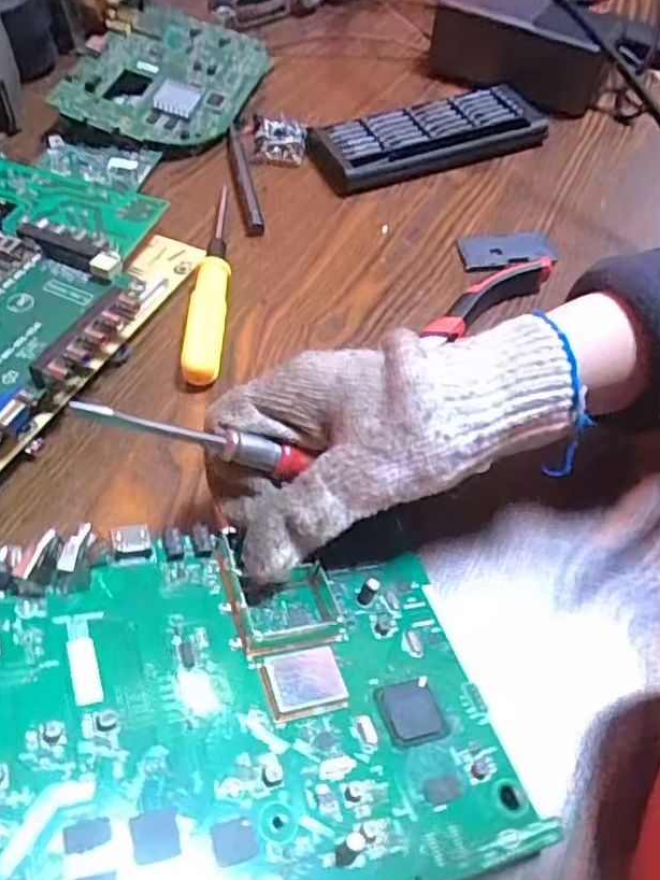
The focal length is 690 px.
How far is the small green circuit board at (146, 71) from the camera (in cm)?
49.8
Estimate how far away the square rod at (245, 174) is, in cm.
45.6
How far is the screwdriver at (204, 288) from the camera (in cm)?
39.6
